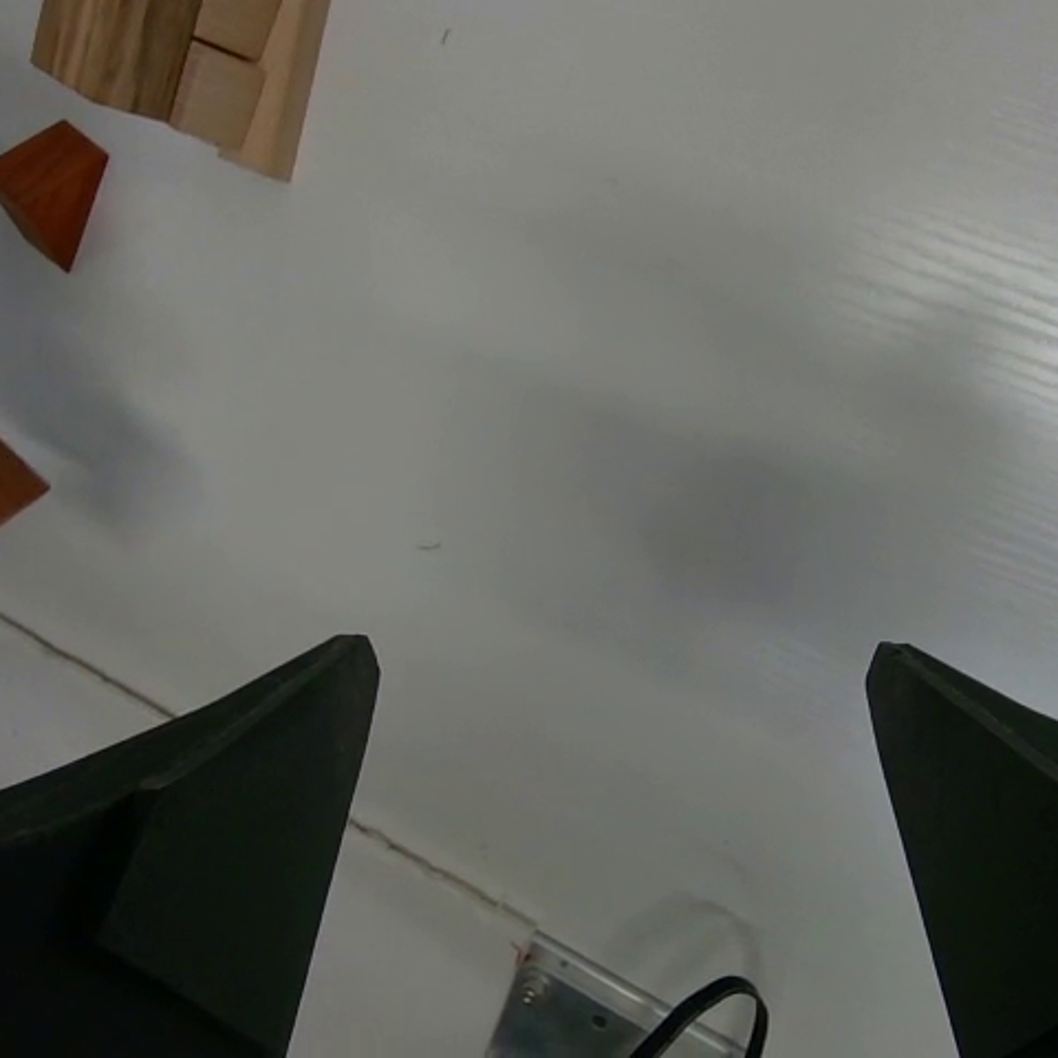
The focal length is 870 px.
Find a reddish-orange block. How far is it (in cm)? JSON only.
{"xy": [45, 181], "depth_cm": 35.8}
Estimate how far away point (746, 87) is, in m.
0.278
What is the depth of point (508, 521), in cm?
34.0
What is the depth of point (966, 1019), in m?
0.107
